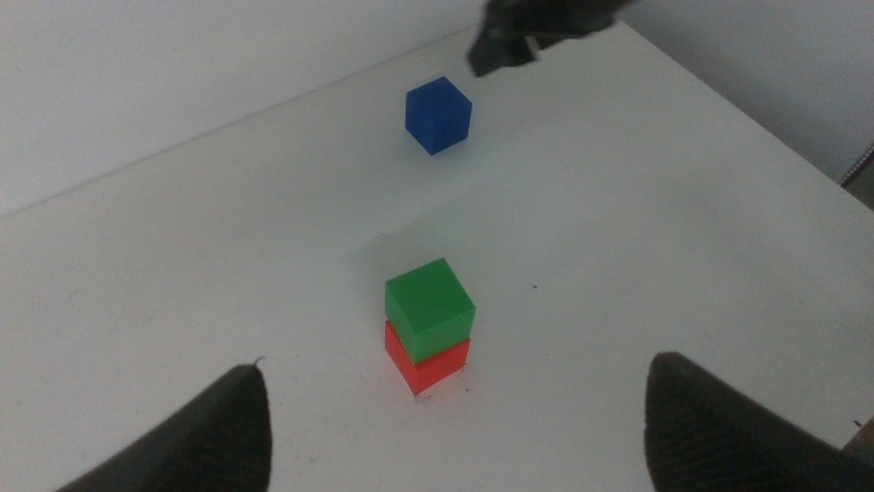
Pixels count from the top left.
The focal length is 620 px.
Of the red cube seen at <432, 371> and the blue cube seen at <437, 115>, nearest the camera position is the red cube.
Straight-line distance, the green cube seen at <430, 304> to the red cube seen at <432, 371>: 7.6 cm.
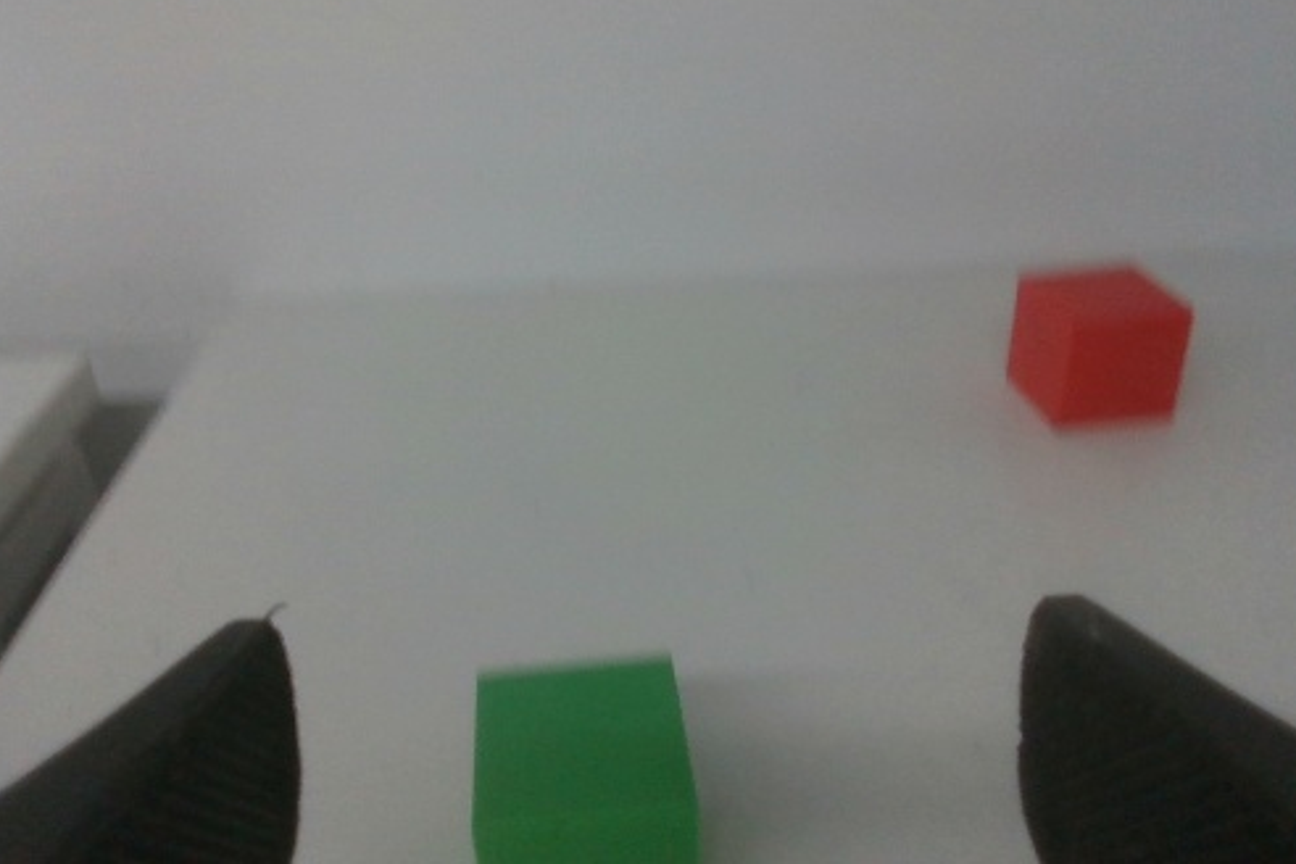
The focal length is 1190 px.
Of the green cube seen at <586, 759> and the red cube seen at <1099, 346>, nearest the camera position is the green cube.
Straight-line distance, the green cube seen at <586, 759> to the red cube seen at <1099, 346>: 29.4 cm.
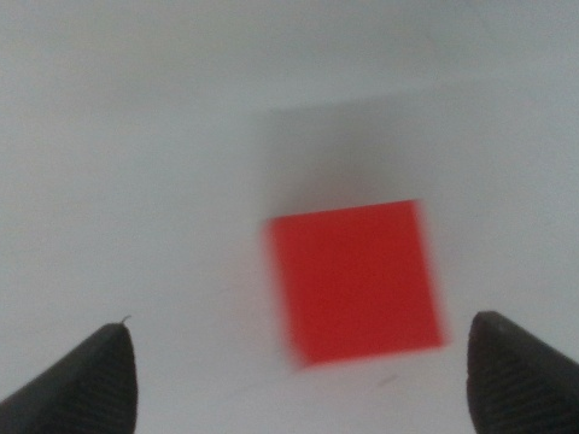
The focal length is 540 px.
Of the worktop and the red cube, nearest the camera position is the red cube.
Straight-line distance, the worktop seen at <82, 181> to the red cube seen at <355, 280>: 11.9 cm.
